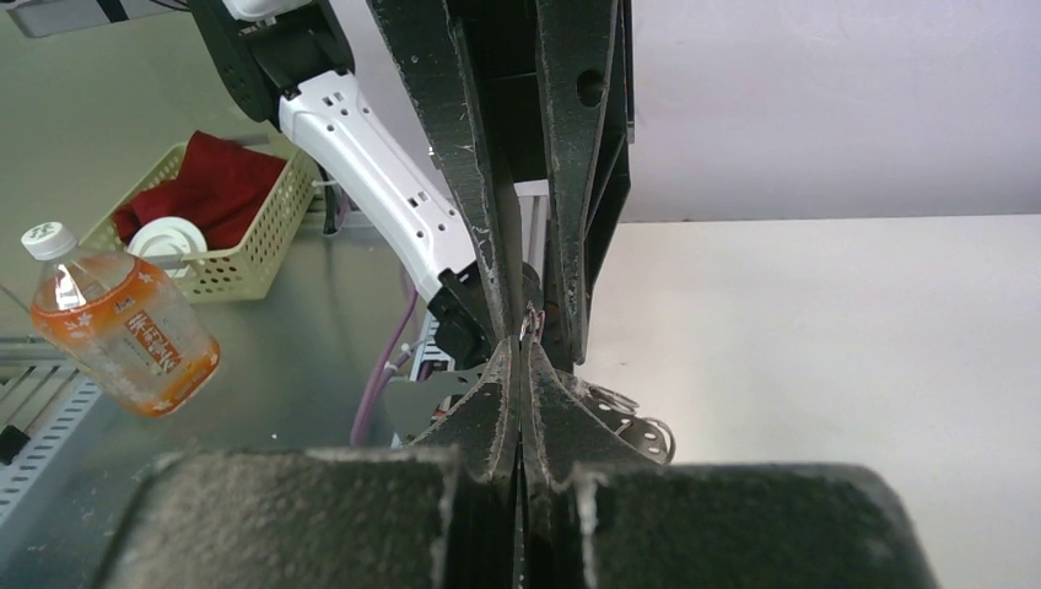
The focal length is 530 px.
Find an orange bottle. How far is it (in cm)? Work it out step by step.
Position in the image: (113, 315)
Opposite edges: (26, 233), (198, 389)
Apparent size = sqrt((198 - 26)^2 + (389 - 233)^2) = 232 px
Actual size: about 19.6 cm
Depth = focal length * actual size / apparent size = 530 * 19.6 / 232 = 44.8 cm
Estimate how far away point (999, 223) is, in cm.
63.5
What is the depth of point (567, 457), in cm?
7.4
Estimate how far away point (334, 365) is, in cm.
55.8
